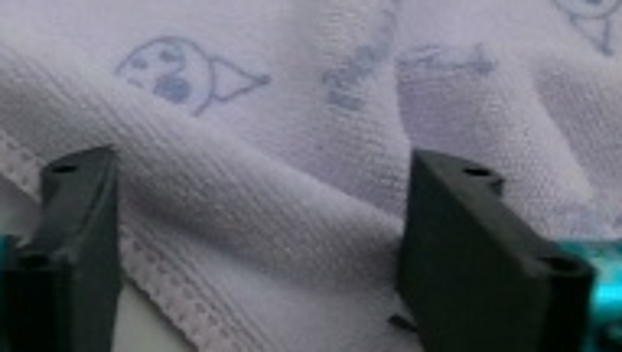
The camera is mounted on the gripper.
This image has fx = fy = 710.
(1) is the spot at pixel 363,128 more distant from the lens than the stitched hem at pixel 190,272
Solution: yes
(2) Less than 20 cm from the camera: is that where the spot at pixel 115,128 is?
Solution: yes
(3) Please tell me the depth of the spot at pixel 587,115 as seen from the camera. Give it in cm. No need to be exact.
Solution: About 14 cm.
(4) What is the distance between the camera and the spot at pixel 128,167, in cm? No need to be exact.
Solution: The camera is 9 cm from the spot at pixel 128,167.
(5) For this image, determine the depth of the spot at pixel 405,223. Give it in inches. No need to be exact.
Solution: Close to 4 in.
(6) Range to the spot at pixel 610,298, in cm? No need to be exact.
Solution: About 8 cm from the camera.
